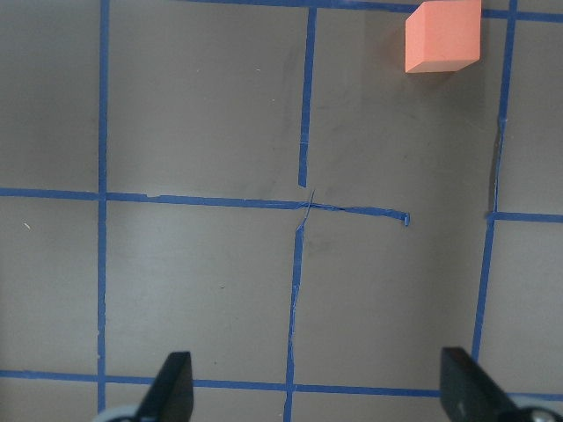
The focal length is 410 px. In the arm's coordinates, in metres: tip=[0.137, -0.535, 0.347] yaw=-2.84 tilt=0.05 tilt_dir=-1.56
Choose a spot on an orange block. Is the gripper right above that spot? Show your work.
Orange block: at (444, 36)
Where the gripper would land: (291, 244)
Error right in the image ≈ 0.163 m
Error up in the image ≈ 0.222 m
Image right, in the arm's axes = (cos(yaw), sin(yaw)) = (cos(-2.84), sin(-2.84)) = (-0.955, -0.297)
Image up, in the arm's axes = (-sin(yaw), cos(yaw)) = (0.297, -0.955)
Move = error right × image right + error up × image up = 0.163 × (-0.955, -0.297) + 0.222 × (0.297, -0.955) = (-0.090, -0.260) m
Target = tip + move = (0.137, -0.535) + (-0.090, -0.260) = (0.047, -0.795) m
Distance to move = √((-0.090)² + (-0.260)²) = 0.275 m
Lined up (within 0.02 m)? 0.275 ≥ 0.02, so no
